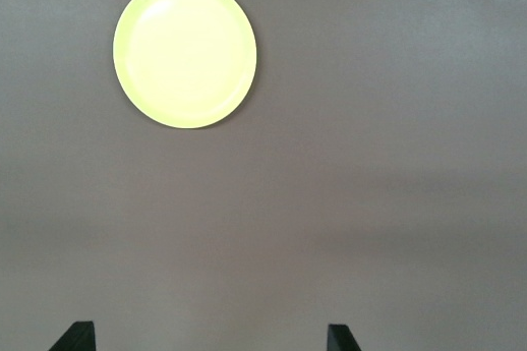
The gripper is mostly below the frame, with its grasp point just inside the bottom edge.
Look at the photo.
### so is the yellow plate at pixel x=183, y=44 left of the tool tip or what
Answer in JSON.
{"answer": true}

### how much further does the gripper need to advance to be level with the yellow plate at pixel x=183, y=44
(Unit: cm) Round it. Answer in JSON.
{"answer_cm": 38}

